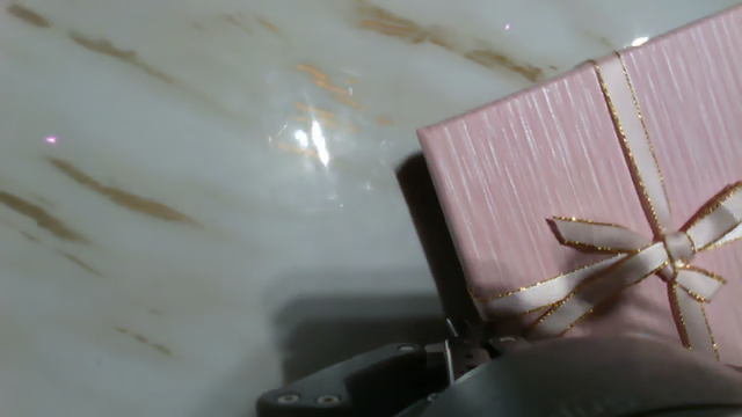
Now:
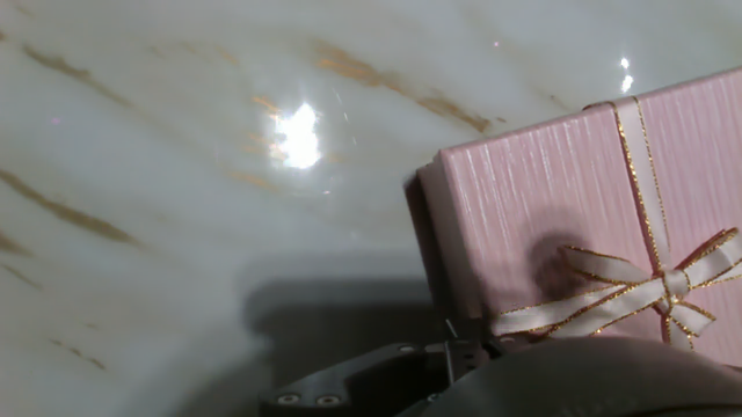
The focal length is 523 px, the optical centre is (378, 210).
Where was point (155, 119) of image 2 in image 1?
[202, 96]
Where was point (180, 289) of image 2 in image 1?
[240, 265]
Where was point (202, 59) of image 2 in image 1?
[243, 31]
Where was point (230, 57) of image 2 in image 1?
[270, 26]
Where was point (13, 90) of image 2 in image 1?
[59, 78]
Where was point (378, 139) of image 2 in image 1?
[427, 98]
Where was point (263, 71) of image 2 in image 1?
[305, 37]
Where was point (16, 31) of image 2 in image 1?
[58, 19]
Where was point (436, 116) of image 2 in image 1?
[485, 69]
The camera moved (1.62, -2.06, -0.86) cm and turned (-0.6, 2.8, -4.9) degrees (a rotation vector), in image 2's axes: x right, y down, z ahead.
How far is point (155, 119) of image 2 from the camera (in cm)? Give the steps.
In image 1: (202, 96)
Lens distortion: small
With the camera's turn undone = (202, 96) rotated by (0.6, -2.8, 4.9) degrees = (184, 72)
Shift in y = 72 − 119 = -47 px
Pixels from centre = 72 − 210 = -138 px
Depth = (focal length × move down − pixels from centre × move ahead) ÷ shift = (523 × (-2.06) − (-138) × (-0.86)) ÷ (-47) = (-1077.38 − 118.68) ÷ (-47) = -1196.06 ÷ (-47) = 25.4 cm
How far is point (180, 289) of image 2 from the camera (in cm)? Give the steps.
In image 1: (240, 265)
Lens distortion: small
With the camera's turn undone = (240, 265) rotated by (0.6, -2.8, 4.9) degrees = (208, 247)
Shift in y = 247 − 289 = -42 px
Pixels from centre = 247 − 210 = 37 px
Depth = (focal length × move down − pixels from centre × move ahead) ÷ shift = (523 × (-2.06) − 37 × (-0.86)) ÷ (-42) = (-1077.38 − (-31.82)) ÷ (-42) = -1045.56 ÷ (-42) = 24.9 cm
